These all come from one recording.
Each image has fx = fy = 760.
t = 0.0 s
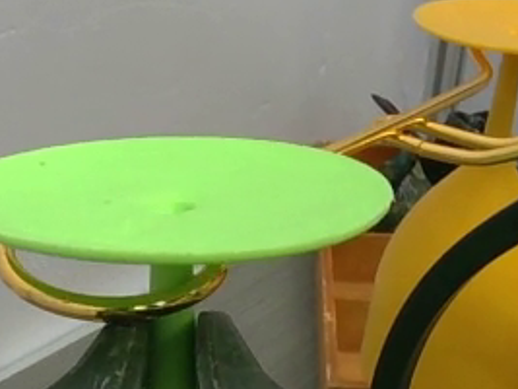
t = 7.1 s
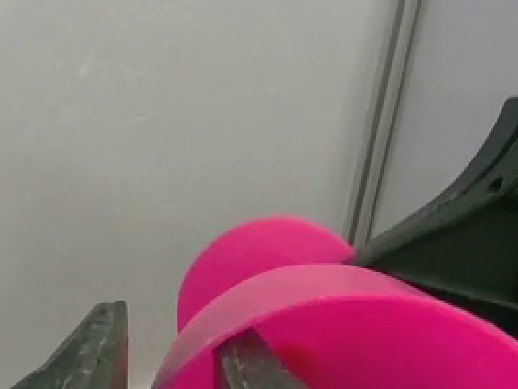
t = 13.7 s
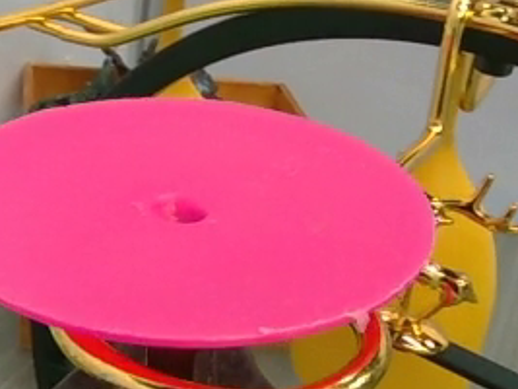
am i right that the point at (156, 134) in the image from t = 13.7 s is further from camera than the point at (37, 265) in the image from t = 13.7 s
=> Yes
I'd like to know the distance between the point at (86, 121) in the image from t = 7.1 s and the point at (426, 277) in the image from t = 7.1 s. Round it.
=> Somewhere around 17 inches.
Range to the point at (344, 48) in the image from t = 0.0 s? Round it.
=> It's about 28 inches away.
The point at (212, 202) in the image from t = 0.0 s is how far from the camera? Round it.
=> I'd say 5 inches.
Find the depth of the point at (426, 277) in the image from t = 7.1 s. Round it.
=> About 11 inches from the camera.
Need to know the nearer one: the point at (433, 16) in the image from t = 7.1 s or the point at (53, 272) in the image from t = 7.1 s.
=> It's the point at (53, 272) in the image from t = 7.1 s.
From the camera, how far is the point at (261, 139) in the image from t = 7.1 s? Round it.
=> Roughly 32 inches.
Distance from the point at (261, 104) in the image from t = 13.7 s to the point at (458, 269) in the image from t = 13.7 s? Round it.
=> 20 inches or so.
